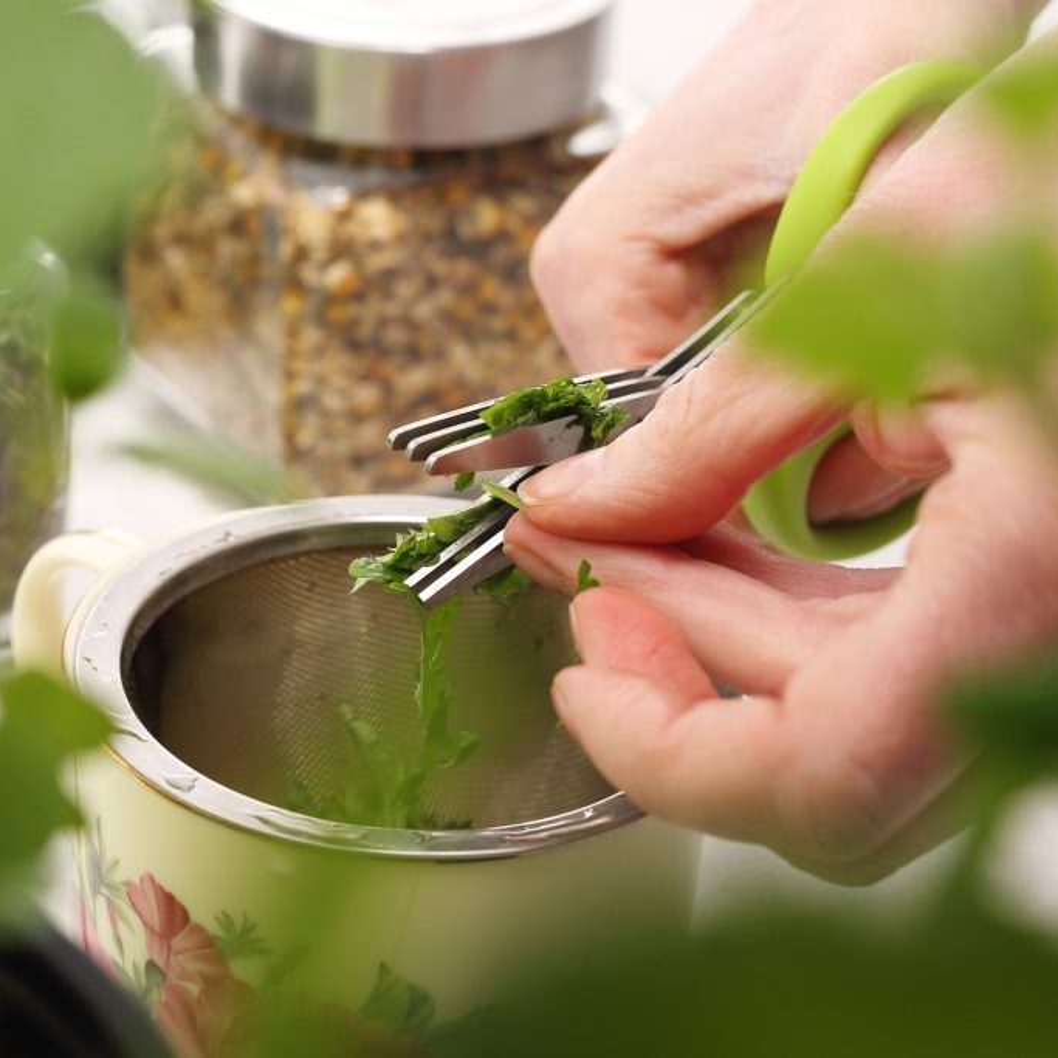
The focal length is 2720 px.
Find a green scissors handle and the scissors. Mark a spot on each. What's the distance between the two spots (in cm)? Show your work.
Green scissors handle: pixel (796, 247), depth ≈ 43.8 cm
Scissors: pixel (649, 384), depth ≈ 44.2 cm
Offset across the image ≈ 3.2 cm
Depth offset = 44.2 - 43.8 = 0.4 cm
Distance = √(offset across the image² + depth offset²) = √(3.2² + 0.4²) = 3.2 cm
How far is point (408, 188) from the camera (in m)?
0.66
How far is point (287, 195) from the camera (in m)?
0.66
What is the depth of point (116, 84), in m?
0.21
